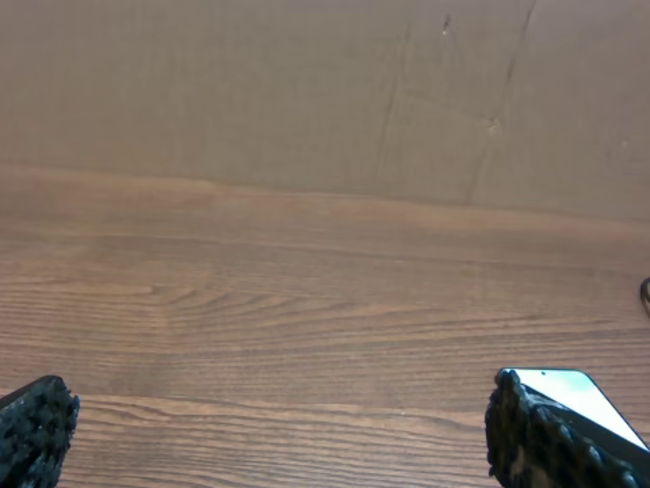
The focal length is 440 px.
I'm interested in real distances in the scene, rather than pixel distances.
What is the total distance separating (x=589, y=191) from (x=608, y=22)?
22.9 cm

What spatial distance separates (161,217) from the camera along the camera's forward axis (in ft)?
1.614

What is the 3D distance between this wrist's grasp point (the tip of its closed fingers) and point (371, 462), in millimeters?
207

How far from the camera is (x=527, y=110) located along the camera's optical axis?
2.000ft

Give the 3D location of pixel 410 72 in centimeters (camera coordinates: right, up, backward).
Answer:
(10.8, 21.7, -56.8)

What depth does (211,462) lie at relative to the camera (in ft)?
0.827

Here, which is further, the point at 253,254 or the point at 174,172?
the point at 174,172

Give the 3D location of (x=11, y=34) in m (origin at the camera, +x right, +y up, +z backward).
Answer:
(-0.374, 0.250, -0.490)

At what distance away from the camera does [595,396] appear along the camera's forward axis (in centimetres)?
34.4

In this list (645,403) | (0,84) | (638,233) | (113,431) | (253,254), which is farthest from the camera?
(638,233)

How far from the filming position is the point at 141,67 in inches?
20.69

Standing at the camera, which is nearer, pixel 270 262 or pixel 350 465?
pixel 350 465

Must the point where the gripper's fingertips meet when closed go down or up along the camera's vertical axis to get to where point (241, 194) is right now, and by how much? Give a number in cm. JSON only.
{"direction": "up", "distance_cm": 10.0}

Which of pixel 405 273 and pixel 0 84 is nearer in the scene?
pixel 405 273

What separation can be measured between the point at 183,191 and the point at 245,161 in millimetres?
96

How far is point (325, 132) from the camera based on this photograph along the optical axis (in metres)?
0.592

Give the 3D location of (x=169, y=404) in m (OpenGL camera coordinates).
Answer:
(-0.102, -0.106, -0.281)

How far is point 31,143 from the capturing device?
0.553 metres

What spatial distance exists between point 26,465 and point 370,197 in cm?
57.8

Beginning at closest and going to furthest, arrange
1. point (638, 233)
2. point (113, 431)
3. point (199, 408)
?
point (113, 431) < point (199, 408) < point (638, 233)

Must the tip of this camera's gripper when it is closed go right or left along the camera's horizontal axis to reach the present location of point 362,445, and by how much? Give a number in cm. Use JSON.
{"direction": "right", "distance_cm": 3.2}

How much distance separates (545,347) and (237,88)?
445 mm

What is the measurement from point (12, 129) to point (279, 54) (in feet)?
1.193

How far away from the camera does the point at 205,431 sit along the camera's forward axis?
0.269 m

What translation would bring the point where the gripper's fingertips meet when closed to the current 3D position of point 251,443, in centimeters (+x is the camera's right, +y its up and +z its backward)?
(-3.7, -9.0, -17.3)

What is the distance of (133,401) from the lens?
0.277 meters

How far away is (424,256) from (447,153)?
0.192 meters
